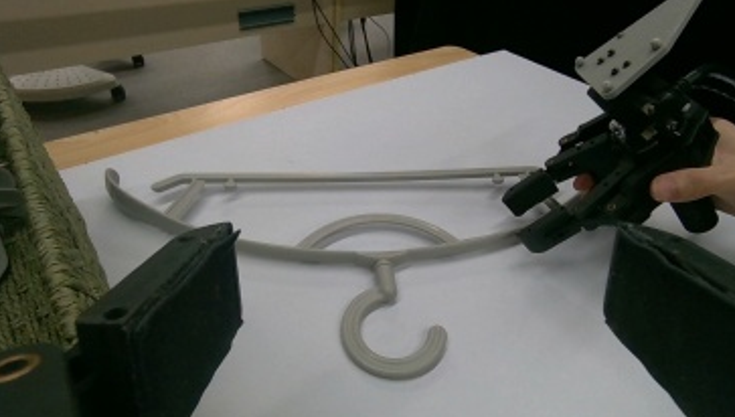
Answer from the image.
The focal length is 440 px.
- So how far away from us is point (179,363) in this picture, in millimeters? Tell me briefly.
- The range from the camera to point (179,363) is 72 millimeters.
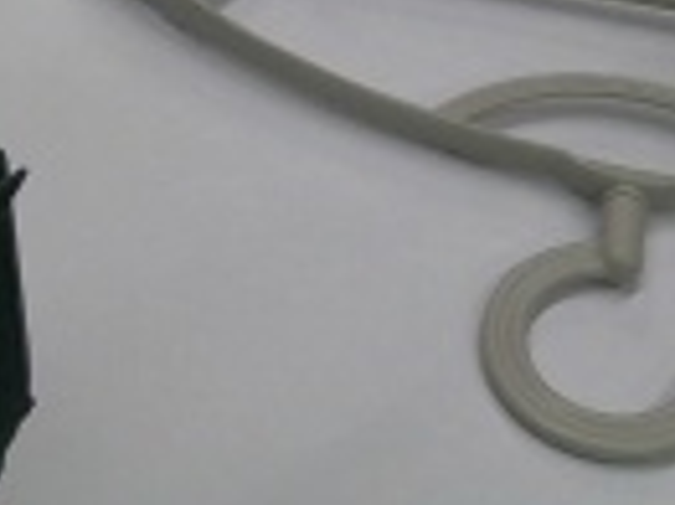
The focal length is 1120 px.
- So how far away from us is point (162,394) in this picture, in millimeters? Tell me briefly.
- The range from the camera to point (162,394) is 270 millimeters.
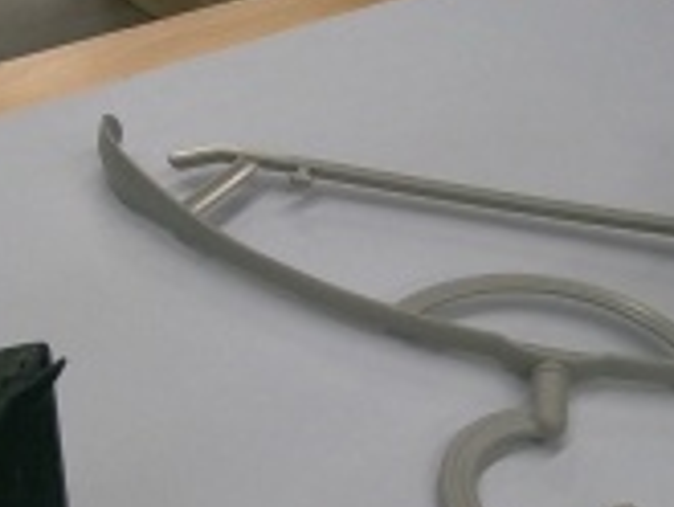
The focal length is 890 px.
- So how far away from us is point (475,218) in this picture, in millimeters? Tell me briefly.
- The range from the camera to point (475,218) is 396 millimeters.
